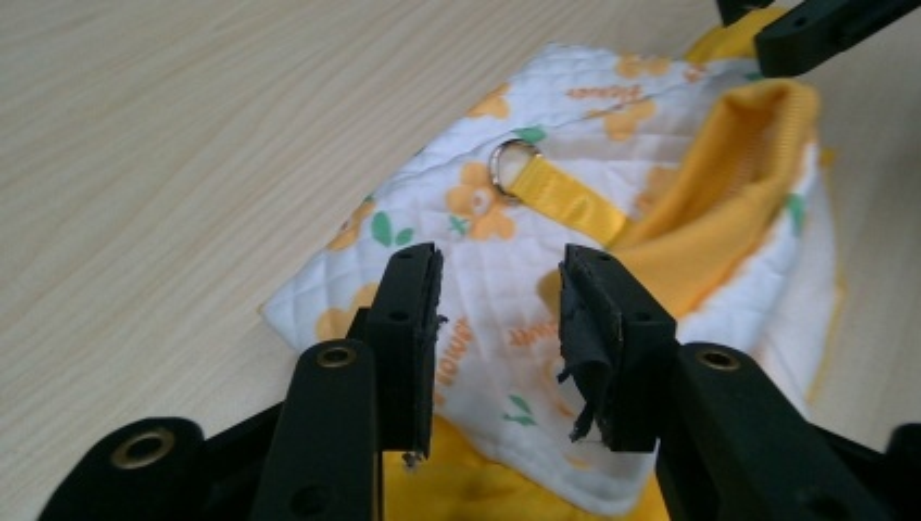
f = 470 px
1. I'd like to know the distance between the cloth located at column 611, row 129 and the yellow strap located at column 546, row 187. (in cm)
4 cm.
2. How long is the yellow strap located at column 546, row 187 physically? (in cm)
4 cm.
